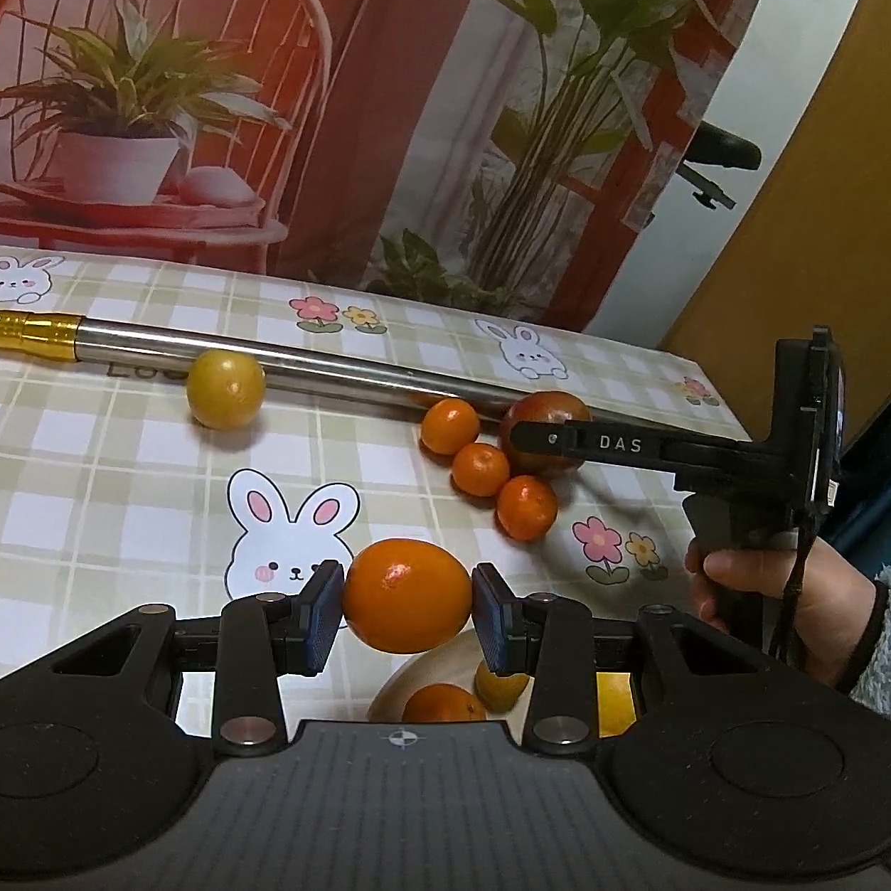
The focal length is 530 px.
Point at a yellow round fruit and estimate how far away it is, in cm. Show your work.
Pixel: (227, 382)
Edge pixels: (219, 429), (231, 352)
Size in pixels = sqrt((231 - 219)^2 + (429 - 352)^2) = 78 px
True size ≈ 4.3 cm
Distance from the camera = focal length * true size / size in pixels = 530 * 4.3 / 78 = 29.2 cm
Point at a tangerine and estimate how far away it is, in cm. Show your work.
Pixel: (408, 596)
Edge pixels: (407, 539), (407, 653)
Size in pixels = 653 - 539 = 114 px
True size ≈ 3.1 cm
Distance from the camera = focal length * true size / size in pixels = 530 * 3.1 / 114 = 14.4 cm
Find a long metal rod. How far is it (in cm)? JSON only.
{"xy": [60, 337], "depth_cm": 27.4}
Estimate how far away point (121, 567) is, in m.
0.22
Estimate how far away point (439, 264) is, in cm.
68.7
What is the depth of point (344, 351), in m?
0.40
